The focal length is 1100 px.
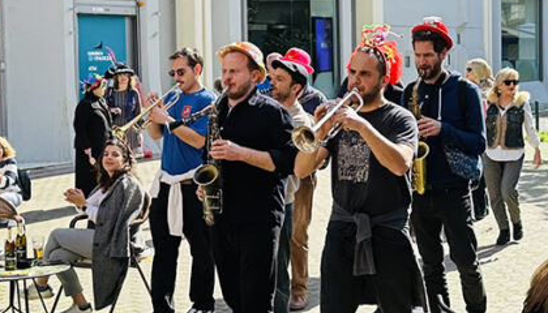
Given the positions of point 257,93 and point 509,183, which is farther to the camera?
point 509,183

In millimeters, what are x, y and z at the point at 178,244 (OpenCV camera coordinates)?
(-690, 637, 7962)

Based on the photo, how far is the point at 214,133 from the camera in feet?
20.4

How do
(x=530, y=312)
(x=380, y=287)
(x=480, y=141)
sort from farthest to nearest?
(x=480, y=141) → (x=380, y=287) → (x=530, y=312)

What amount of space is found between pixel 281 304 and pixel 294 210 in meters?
1.40

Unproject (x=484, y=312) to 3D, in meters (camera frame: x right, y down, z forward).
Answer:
(1.41, 1.04, 7.26)

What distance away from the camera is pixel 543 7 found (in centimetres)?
4116

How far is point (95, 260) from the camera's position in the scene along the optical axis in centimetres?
800

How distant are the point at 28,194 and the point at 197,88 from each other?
4.61 m

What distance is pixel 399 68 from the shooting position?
276 inches

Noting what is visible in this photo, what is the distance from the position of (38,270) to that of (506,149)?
5.39 m

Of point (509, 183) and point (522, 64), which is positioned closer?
point (509, 183)

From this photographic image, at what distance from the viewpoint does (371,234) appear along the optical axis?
565 centimetres

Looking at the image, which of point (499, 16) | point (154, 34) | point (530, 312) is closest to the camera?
point (530, 312)

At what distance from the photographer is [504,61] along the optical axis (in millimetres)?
38277

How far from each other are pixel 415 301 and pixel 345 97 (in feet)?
3.76

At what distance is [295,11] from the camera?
26980 mm

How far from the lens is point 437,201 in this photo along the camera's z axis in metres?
7.07

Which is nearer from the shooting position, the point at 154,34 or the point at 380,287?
the point at 380,287

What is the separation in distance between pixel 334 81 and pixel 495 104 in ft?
58.4

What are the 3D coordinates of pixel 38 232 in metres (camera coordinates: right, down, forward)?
(-2.60, 0.85, 12.29)

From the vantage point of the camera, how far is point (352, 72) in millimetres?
5836

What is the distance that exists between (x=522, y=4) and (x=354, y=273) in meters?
36.1
